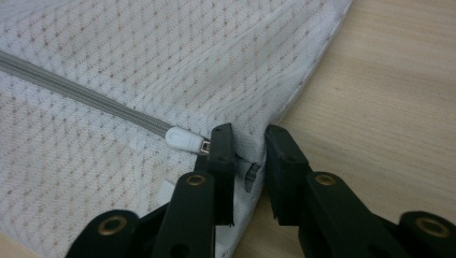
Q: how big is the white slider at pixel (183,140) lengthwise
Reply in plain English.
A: 1.9 centimetres, roughly.
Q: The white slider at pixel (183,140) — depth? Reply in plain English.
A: 10.7 centimetres, roughly.
